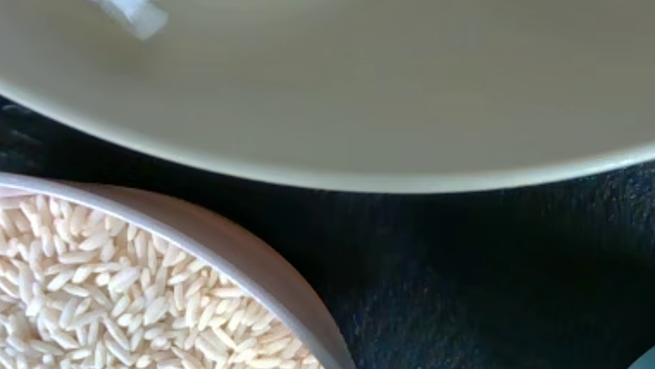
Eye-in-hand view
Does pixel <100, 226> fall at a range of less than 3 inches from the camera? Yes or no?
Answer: no
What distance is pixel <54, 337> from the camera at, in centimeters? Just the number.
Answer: 10.8
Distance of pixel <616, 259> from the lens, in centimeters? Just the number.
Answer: 11.3
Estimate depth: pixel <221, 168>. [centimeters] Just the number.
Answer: 6.8
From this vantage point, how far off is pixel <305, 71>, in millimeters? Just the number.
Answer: 86
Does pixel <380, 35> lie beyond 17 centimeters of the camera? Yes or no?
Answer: no
